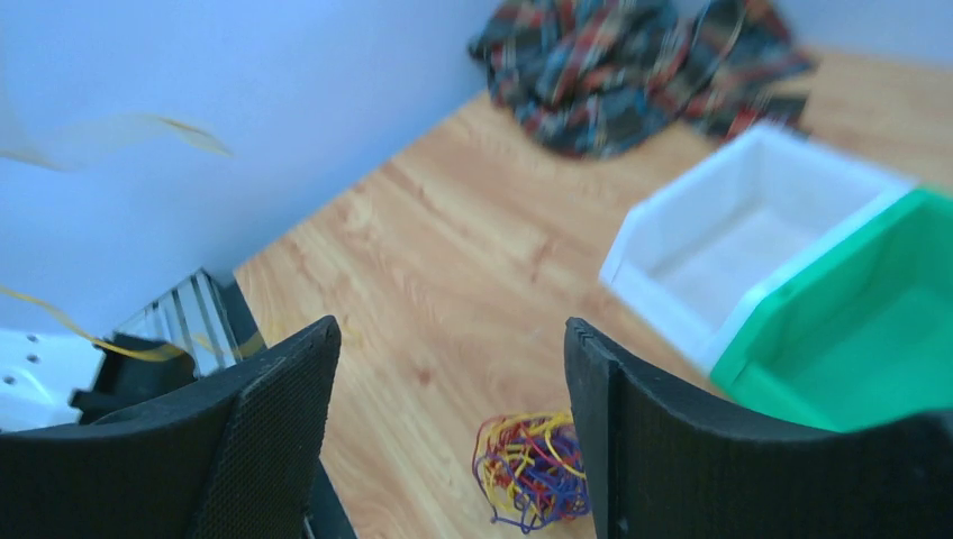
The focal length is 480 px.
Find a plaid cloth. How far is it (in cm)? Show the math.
Pixel: (604, 67)
Endpoints: (489, 78), (779, 78)
Span in the image = 779 − 489 = 290 px
Physical span ≈ 36.6 cm
Distance from the camera = focal length × physical span ÷ span in the image = 480 × 36.6 ÷ 290 = 60.6 cm
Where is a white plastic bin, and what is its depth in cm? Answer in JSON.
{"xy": [729, 230], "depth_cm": 43.5}
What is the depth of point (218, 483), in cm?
7.8
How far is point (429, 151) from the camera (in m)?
0.69
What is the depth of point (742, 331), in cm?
31.1
